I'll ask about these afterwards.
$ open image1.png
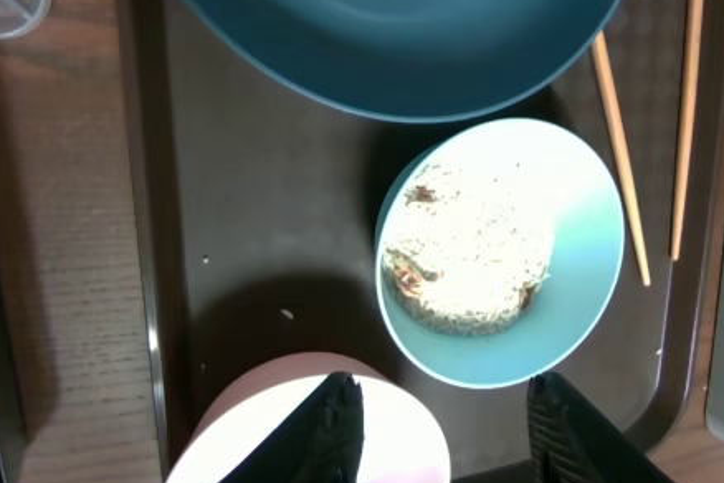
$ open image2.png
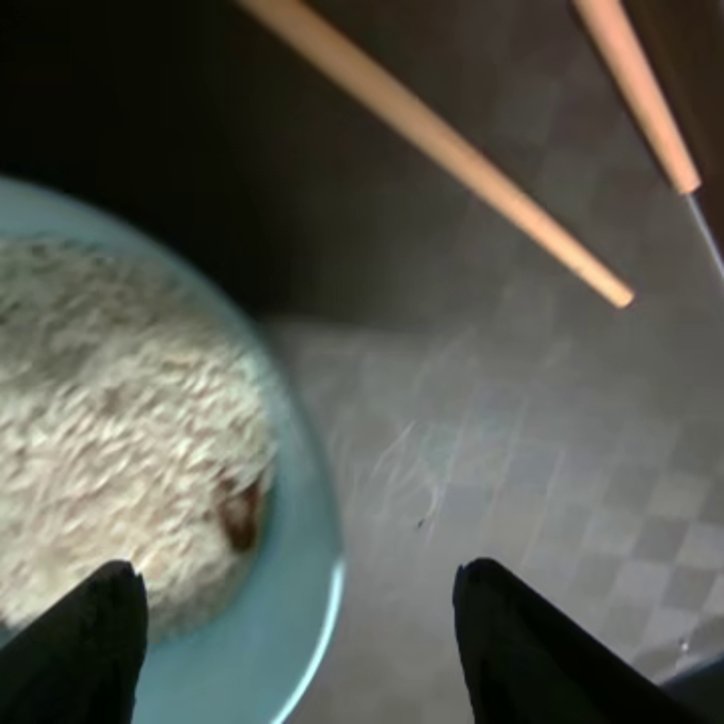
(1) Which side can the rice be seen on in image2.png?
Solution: Left.
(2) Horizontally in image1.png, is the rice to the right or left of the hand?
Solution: Right.
